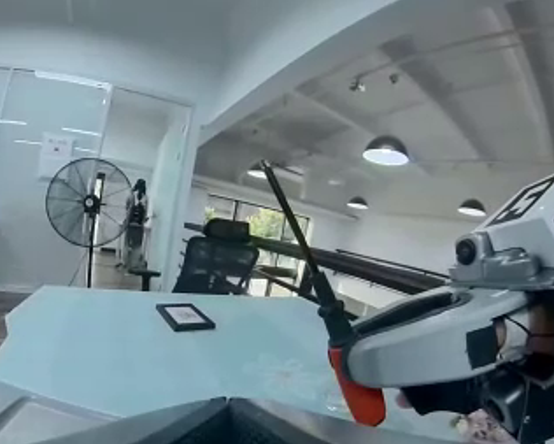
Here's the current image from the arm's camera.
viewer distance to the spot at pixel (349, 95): 4.392 metres
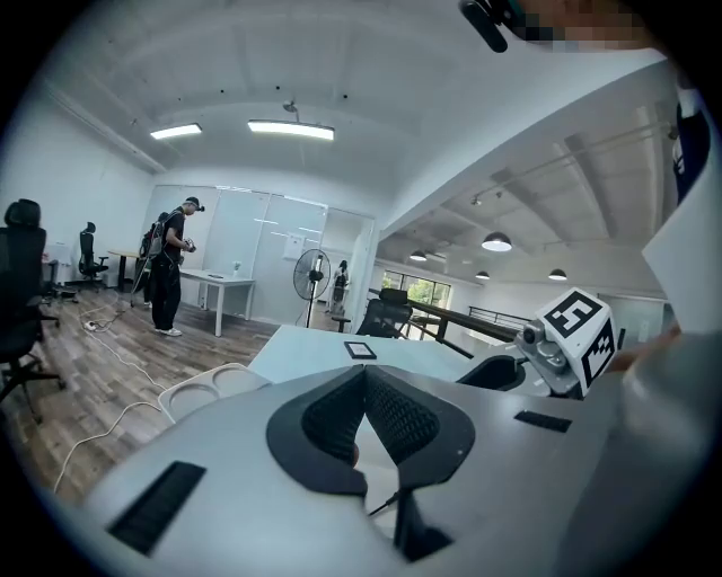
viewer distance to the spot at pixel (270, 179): 2.907 metres
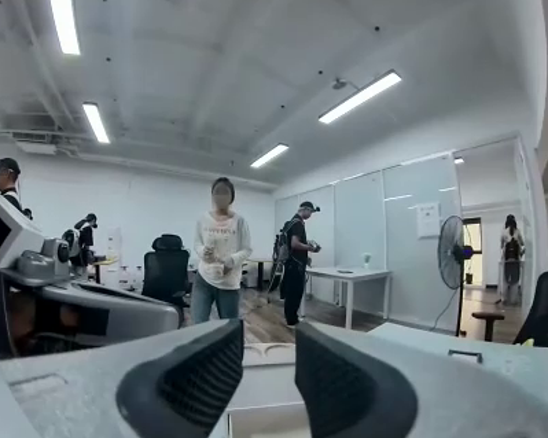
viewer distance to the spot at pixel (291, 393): 0.351 metres
